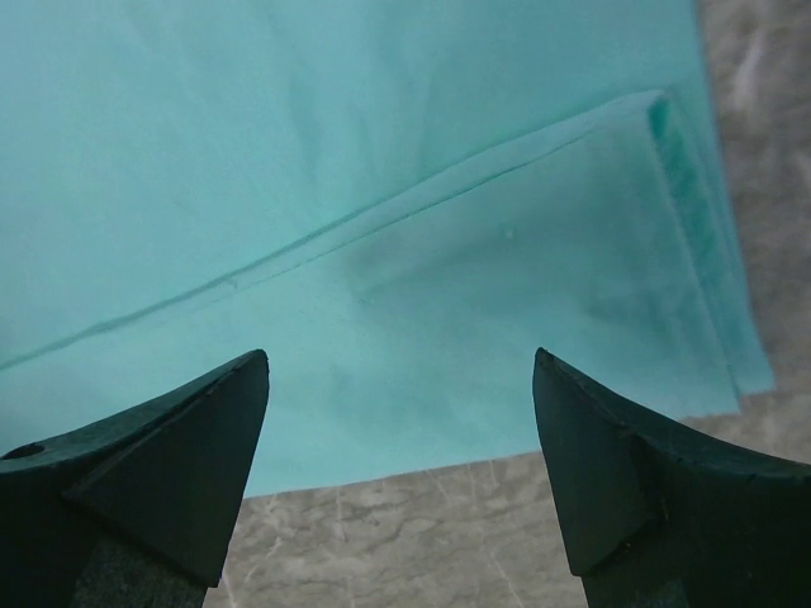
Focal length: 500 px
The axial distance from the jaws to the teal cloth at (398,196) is 61 mm.
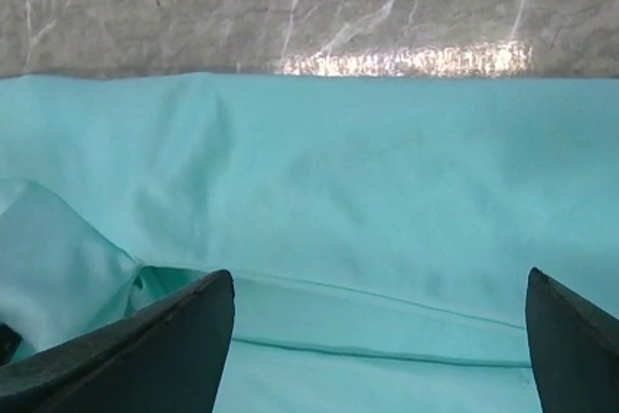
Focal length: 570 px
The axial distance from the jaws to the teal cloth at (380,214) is 94 mm.
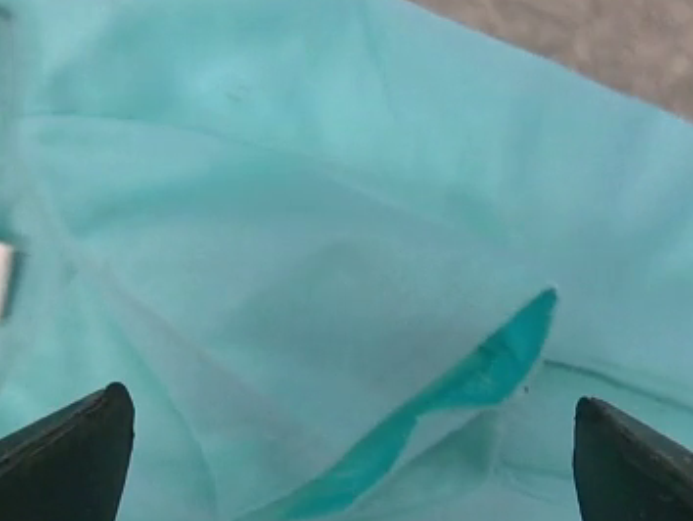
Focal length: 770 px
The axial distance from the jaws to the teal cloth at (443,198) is 134 mm.
